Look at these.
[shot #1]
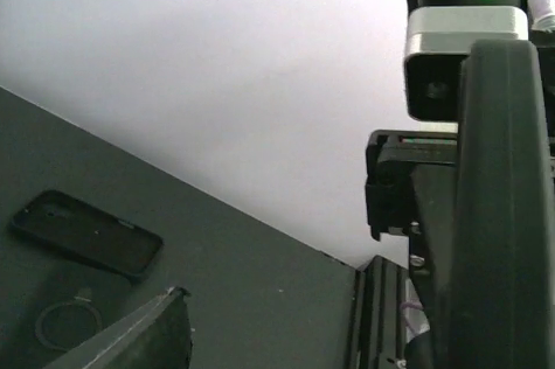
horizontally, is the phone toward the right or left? left
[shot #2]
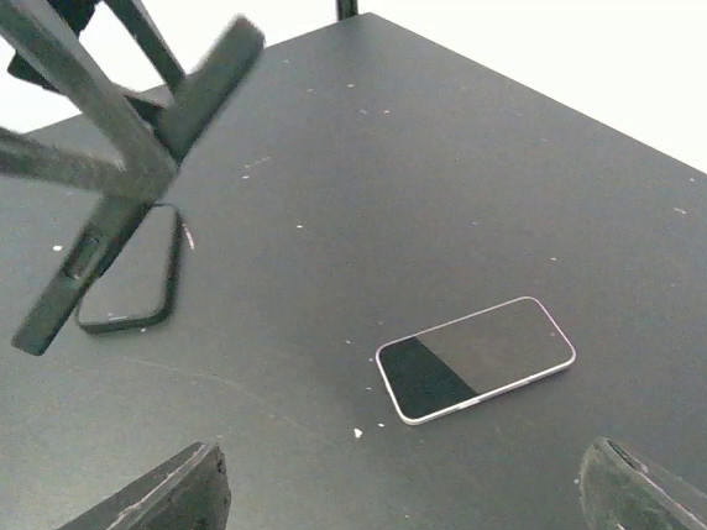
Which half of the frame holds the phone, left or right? right
